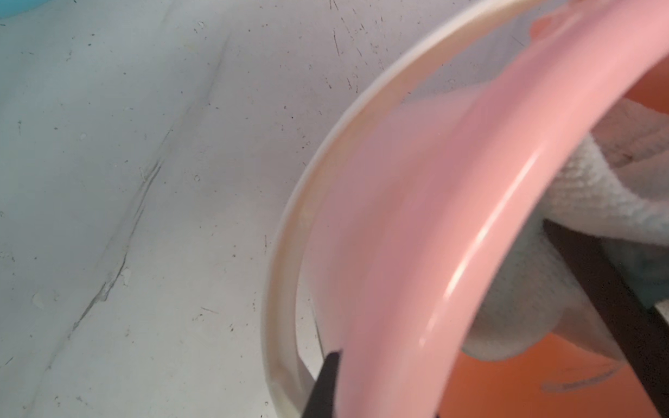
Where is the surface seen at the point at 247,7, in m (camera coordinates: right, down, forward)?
(-0.069, -0.151, 0.286)

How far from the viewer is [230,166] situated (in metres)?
0.28

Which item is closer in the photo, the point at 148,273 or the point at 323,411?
the point at 323,411

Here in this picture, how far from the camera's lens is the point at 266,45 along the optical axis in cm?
28.6

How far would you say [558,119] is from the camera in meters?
0.05

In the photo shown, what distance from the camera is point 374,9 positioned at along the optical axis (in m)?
0.29

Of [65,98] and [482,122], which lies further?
[65,98]

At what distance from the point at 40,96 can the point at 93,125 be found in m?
0.04

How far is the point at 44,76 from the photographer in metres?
0.28

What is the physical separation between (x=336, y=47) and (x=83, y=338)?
26.3cm

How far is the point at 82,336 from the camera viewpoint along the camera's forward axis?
0.28 meters

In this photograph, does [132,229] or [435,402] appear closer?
[435,402]

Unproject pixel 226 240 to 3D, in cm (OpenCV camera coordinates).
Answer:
(-7.6, 2.0, 28.1)

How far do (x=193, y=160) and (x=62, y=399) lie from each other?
16.7cm

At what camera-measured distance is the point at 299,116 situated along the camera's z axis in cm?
28.5

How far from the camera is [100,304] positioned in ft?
0.91

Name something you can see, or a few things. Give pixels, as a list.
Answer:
- white handle [370, 115]

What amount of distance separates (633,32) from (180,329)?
0.961 ft
